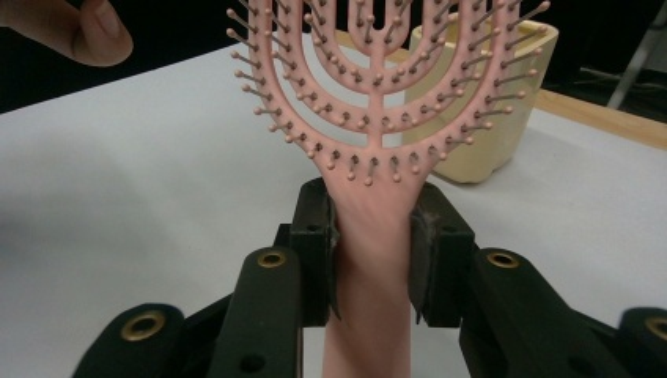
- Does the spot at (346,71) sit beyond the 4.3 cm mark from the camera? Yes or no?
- Yes.
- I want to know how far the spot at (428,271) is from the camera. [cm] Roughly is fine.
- ~8 cm.
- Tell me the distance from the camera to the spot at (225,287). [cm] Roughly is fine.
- ~22 cm.
